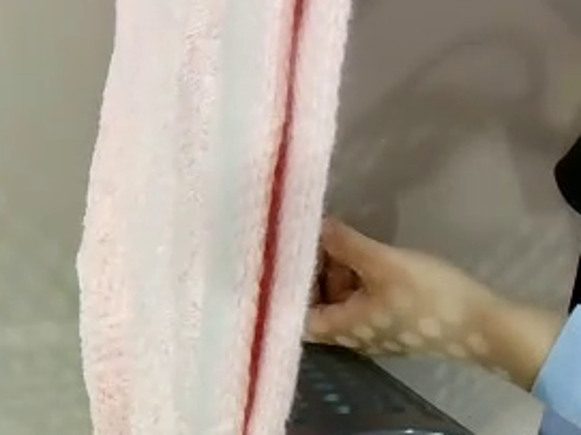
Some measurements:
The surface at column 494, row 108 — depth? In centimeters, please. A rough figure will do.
55 centimeters
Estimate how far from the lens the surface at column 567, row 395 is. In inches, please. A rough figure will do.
17 inches
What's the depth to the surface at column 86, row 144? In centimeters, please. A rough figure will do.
49 centimeters
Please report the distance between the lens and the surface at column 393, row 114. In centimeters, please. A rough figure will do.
53 centimeters
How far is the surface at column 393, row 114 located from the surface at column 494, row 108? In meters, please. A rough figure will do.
0.08 meters
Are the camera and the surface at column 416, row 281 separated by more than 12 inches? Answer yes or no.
Yes
